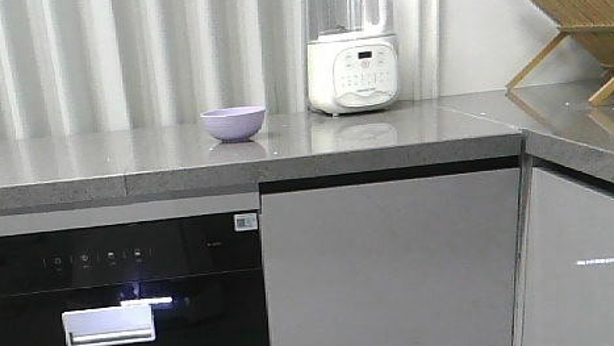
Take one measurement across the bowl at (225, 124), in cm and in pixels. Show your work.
True size ≈ 11.3 cm
Endpoints: (204, 124), (260, 124)
Size in pixels = 260 - 204 = 56 px
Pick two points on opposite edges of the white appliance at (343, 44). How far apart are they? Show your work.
True size ≈ 20.1 cm
Endpoints: (307, 45), (396, 44)
Size in pixels = √((396 - 307)² + (45 - 44)²) = 89 px
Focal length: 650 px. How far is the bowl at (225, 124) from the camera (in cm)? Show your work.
Distance = focal length × true size / size in pixels = 650 × 11.3 / 56 = 131.2 cm
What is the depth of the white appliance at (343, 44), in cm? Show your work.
Distance = focal length × true size / size in pixels = 650 × 20.1 / 89 = 146.8 cm
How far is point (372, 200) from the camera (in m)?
1.165
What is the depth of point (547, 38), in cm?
169.8
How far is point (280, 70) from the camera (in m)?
1.735
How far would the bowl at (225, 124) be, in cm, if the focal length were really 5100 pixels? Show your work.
Distance = focal length × true size / size in pixels = 5100 × 11.3 / 56 = 1029.1 cm
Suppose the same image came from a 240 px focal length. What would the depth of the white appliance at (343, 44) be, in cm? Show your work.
Distance = focal length × true size / size in pixels = 240 × 20.1 / 89 = 54.2 cm
